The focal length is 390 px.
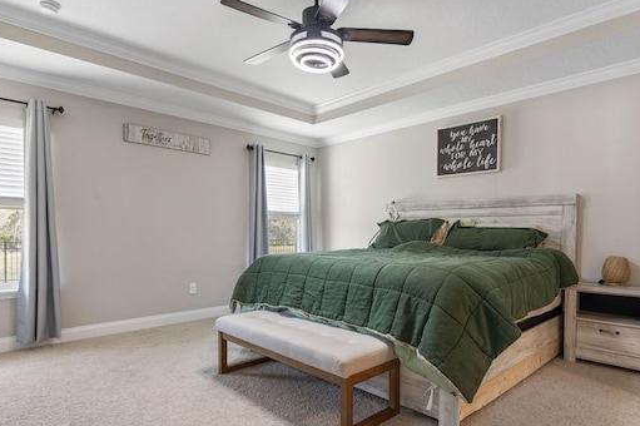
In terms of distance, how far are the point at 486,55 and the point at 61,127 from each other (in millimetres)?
3796

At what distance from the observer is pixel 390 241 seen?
4.17 m

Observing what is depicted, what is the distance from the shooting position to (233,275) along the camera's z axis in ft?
15.6

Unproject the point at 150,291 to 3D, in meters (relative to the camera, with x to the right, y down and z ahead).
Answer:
(-1.75, 0.82, 4.11)

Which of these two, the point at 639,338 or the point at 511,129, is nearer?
the point at 639,338

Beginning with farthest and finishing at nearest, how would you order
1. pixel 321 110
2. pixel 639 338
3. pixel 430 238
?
1. pixel 321 110
2. pixel 430 238
3. pixel 639 338

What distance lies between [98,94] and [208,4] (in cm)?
174

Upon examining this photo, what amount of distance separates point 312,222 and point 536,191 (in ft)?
9.79

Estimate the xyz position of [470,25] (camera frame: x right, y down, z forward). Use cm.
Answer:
(112, -139, 290)

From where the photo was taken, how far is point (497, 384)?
2.16 m

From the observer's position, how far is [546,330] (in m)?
2.77

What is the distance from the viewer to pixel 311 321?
8.21 feet

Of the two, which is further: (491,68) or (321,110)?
(321,110)

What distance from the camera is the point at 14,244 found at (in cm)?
347

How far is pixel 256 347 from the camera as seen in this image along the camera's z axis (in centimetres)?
236

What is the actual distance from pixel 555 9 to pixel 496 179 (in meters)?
1.61

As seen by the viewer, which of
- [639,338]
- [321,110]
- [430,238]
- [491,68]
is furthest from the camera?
[321,110]

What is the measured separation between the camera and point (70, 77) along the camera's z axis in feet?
11.7

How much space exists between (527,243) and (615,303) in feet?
2.71

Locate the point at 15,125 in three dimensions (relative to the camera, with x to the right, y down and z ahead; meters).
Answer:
(-2.56, -0.73, 3.47)

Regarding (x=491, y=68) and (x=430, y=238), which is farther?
(x=430, y=238)

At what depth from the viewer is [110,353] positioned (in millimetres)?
3192

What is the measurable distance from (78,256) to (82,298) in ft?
1.30
